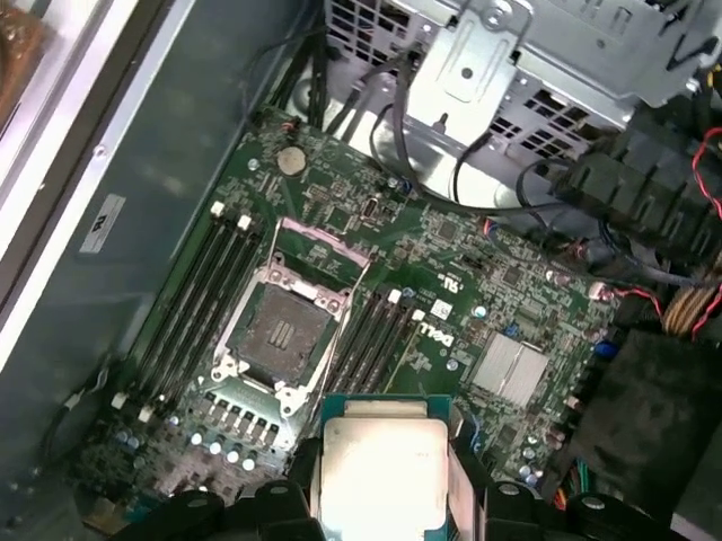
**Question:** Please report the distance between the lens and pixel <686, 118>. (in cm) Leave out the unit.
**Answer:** 25.0

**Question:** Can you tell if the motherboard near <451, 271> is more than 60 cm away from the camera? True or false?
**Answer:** false

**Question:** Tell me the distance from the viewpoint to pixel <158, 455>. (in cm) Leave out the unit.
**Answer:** 32.0

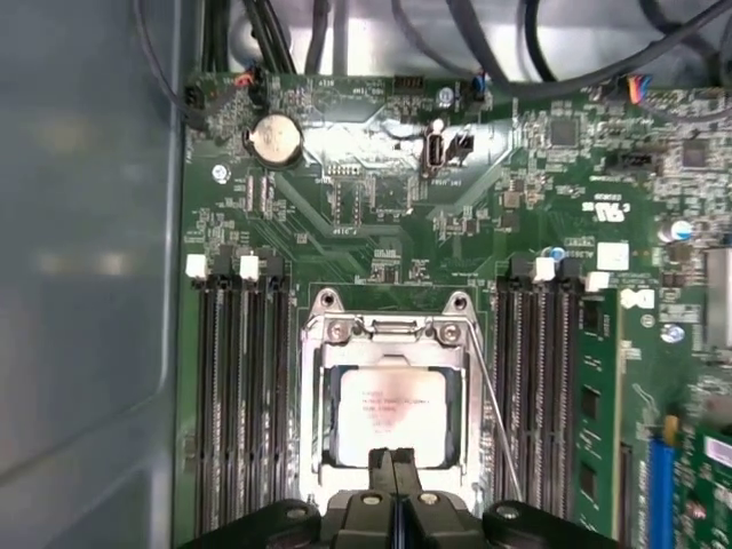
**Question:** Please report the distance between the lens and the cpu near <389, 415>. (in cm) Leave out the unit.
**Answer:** 18.5

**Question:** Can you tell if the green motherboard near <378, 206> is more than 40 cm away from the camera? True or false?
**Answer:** false

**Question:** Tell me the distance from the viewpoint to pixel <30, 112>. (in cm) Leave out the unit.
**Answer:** 10.8

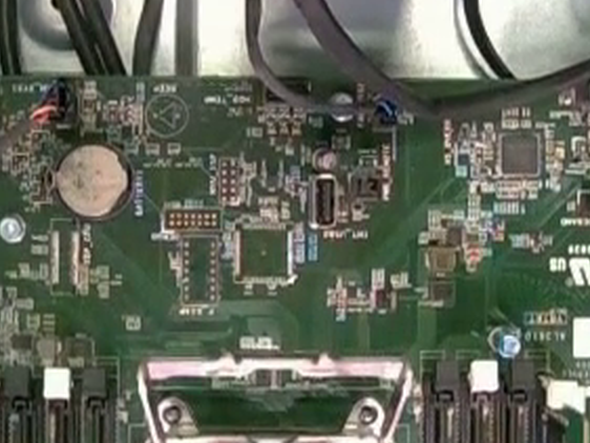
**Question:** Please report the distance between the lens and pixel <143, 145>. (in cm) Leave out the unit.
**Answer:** 24.0

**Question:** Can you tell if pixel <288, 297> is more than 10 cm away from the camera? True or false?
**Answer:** true

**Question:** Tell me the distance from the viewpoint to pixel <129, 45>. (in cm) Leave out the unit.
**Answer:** 25.4

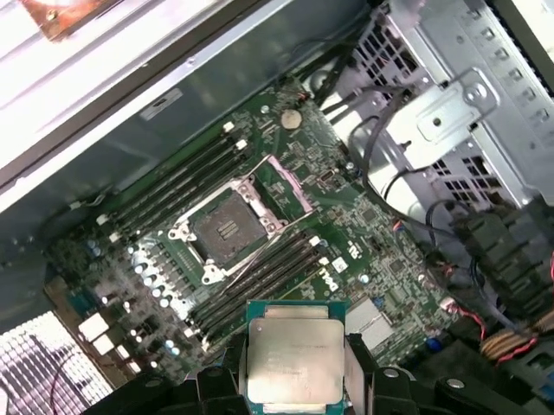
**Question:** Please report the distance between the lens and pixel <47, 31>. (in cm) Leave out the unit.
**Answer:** 35.0

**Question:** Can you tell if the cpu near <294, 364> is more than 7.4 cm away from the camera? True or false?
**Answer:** true

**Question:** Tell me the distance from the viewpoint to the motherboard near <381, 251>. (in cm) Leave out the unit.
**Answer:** 34.7

